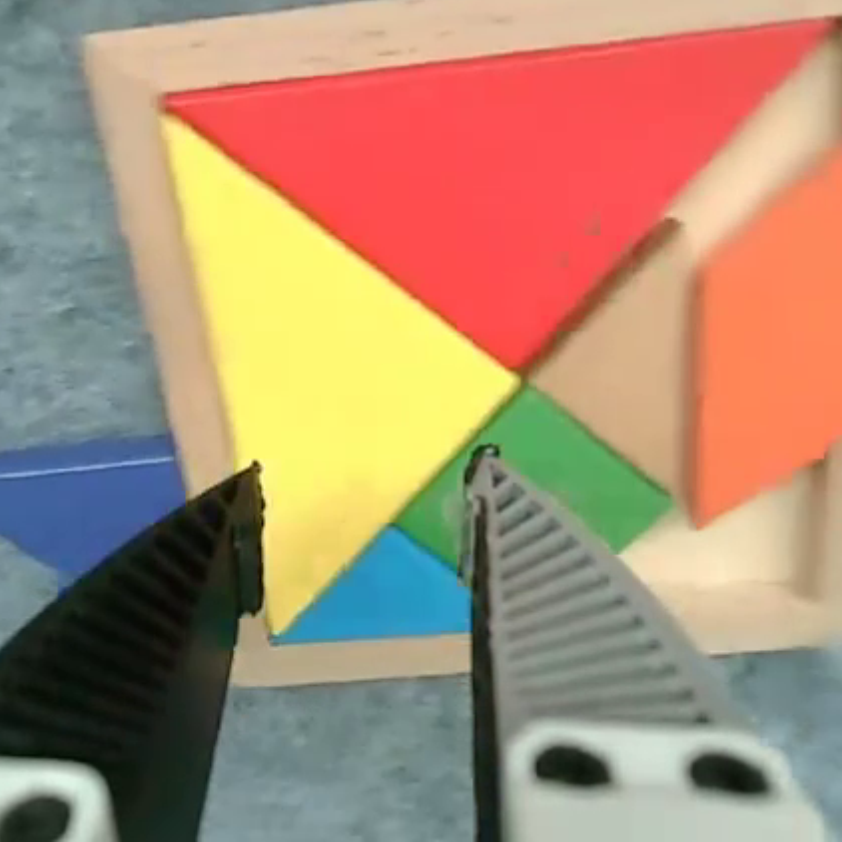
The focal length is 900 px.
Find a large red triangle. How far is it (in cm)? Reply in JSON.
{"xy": [497, 182], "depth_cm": 13.5}
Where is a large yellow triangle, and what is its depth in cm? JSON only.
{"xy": [350, 392], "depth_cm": 14.8}
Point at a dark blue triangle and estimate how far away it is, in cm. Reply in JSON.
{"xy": [66, 503], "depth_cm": 15.8}
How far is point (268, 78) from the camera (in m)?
0.13
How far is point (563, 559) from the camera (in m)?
0.10
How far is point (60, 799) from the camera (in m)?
0.07
